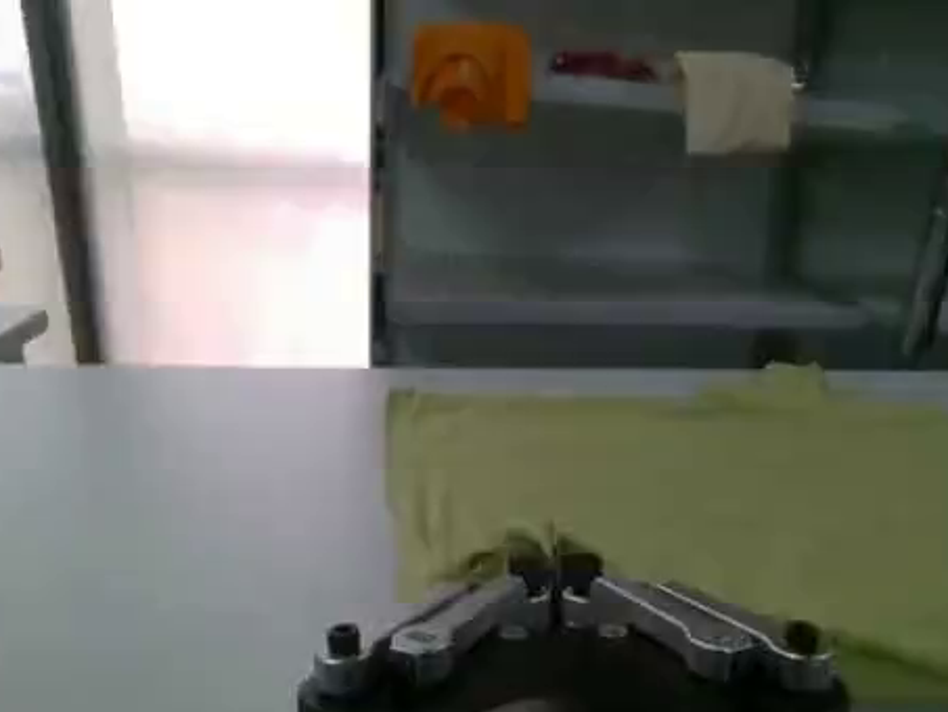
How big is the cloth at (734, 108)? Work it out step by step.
True span ≈ 15.3 cm
Edge pixels: (734, 53), (734, 151)
Span in the image = 151 - 53 = 98 px
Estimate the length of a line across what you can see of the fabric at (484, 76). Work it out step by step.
True span ≈ 17.8 cm
Edge pixels: (413, 76), (530, 76)
Span in the image = 530 - 413 = 117 px
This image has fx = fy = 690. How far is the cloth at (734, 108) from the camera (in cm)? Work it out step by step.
Distance = focal length · true span / span in the image = 690 · 15.3 / 98 = 107.7 cm
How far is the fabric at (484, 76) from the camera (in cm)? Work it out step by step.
Distance = focal length · true span / span in the image = 690 · 17.8 / 117 = 105.0 cm
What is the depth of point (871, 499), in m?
0.445
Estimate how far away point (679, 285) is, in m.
1.366
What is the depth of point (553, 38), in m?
1.404
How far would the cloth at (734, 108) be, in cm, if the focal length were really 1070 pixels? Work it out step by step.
Distance = focal length · true span / span in the image = 1070 · 15.3 / 98 = 167.1 cm
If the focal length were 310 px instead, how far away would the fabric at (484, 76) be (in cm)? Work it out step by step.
Distance = focal length · true span / span in the image = 310 · 17.8 / 117 = 47.2 cm
